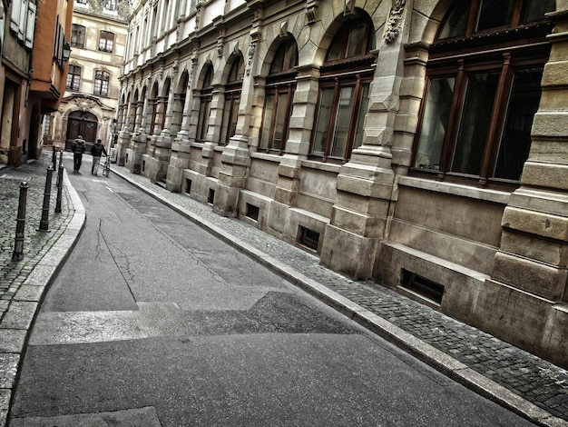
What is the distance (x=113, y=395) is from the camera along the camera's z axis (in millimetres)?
3656

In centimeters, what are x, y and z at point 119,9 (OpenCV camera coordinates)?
(-1673, -2069, 4681)

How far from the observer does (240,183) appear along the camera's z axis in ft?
46.3

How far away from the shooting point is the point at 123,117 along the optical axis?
35.7 meters

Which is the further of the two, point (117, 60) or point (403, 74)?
point (117, 60)

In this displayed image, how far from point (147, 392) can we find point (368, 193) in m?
5.40

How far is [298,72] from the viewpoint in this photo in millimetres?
11539

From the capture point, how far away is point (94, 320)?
5098mm

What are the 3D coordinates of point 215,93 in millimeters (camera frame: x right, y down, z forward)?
(-2513, -4410, 16906)

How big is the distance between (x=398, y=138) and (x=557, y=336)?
4.23 meters

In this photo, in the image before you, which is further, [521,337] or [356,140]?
[356,140]

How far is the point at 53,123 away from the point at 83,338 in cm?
4501

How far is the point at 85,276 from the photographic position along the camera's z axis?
6621mm

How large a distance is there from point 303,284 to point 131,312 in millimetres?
3021

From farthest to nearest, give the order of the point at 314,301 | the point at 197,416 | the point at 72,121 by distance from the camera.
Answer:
the point at 72,121, the point at 314,301, the point at 197,416

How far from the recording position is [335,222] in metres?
8.93

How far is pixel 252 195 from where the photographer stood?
13.3 metres

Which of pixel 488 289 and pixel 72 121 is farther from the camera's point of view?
pixel 72 121

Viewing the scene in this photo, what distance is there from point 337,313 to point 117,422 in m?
3.79

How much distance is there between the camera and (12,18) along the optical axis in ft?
48.4

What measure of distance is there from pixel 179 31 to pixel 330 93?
44.7 ft

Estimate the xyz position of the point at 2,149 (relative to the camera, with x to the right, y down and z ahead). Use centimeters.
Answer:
(-1077, -245, 1762)

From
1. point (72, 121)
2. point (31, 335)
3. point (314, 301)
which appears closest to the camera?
point (31, 335)
